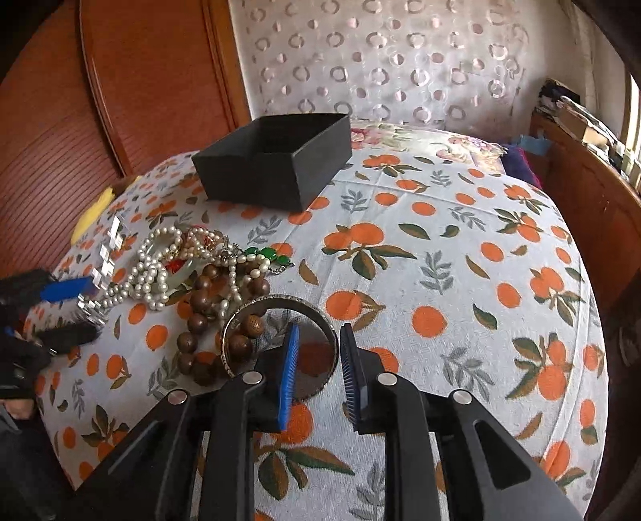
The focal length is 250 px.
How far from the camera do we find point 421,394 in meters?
0.07

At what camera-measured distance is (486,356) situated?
0.11 m

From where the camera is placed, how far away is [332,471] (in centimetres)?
8.8

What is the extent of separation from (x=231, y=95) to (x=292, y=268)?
143.7 cm

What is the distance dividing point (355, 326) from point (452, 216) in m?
0.14

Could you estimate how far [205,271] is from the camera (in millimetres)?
167

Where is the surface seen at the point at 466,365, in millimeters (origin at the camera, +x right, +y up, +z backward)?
(82, -53, -113)

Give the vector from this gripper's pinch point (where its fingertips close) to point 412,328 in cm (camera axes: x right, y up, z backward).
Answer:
(5.3, 0.3, -0.4)

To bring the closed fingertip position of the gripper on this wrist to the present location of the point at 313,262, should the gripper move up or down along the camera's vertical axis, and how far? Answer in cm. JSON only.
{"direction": "up", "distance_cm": 4.2}

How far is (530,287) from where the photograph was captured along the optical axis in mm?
135

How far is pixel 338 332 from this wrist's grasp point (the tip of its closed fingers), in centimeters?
1.4

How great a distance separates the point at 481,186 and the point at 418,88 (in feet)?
6.19

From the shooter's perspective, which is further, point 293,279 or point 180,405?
point 293,279

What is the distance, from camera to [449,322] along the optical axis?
0.431ft

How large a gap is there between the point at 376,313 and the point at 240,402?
0.10m

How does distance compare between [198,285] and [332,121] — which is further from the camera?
[332,121]

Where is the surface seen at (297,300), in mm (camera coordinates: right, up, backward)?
(-12, -16, -132)

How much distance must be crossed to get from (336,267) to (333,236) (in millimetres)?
31

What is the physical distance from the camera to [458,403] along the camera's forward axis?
0.203 feet

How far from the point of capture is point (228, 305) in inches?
5.99

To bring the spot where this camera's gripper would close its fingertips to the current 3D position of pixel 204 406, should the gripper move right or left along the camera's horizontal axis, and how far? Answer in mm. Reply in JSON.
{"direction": "left", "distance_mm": 40}

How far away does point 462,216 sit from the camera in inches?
7.55

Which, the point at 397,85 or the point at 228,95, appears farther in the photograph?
the point at 397,85

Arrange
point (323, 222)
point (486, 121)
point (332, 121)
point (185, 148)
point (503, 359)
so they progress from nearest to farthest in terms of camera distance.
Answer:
1. point (503, 359)
2. point (323, 222)
3. point (332, 121)
4. point (185, 148)
5. point (486, 121)

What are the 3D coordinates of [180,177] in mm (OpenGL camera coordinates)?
(-222, 147, -328)

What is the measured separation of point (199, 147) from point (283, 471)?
1.32 metres

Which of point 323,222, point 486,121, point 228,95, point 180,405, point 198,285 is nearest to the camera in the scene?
point 180,405
